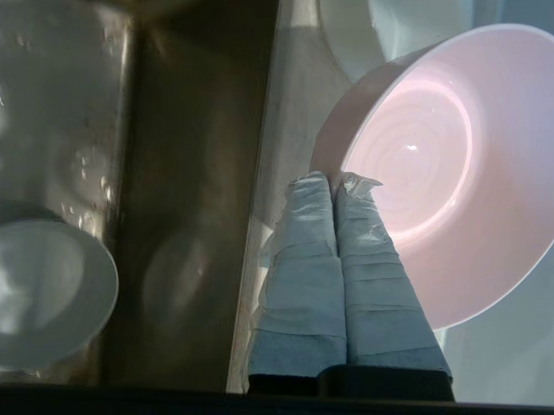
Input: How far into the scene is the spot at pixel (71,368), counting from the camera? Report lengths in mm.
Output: Approx. 358 mm.
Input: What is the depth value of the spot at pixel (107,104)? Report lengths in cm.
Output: Approx. 35.8 cm.
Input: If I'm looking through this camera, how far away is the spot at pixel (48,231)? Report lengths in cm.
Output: Approx. 33.7 cm.
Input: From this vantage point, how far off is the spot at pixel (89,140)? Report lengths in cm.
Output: Approx. 35.1 cm.
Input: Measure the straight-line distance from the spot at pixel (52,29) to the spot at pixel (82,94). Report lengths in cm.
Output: Approx. 5.7 cm.
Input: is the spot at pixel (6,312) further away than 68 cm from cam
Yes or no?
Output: No.
